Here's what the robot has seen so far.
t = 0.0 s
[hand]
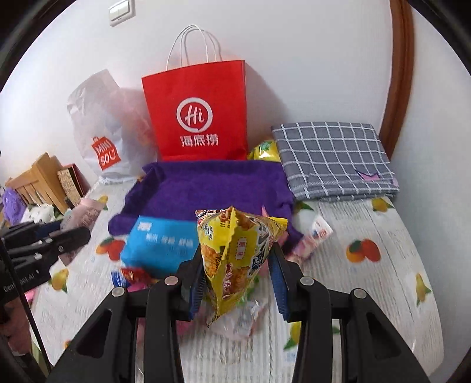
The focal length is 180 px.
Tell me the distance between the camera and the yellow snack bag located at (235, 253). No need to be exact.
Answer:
8 cm
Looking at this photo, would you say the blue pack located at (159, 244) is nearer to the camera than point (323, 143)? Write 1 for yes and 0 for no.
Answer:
1
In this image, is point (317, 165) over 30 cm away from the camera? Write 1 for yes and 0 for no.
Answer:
1
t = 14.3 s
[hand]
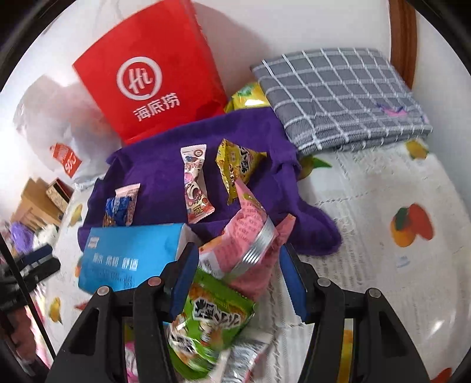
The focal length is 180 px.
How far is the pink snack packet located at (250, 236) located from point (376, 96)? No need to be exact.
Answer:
35 cm
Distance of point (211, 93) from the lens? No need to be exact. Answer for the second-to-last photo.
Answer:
33 cm
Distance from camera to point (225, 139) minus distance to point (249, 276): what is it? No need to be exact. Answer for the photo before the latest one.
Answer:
31 cm
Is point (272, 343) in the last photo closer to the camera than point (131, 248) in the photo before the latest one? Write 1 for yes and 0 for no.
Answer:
1
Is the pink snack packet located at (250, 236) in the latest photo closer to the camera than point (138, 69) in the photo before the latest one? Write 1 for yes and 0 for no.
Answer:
1
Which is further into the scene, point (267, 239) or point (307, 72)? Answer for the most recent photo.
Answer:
point (307, 72)
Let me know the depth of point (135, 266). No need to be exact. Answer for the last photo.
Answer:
13 cm
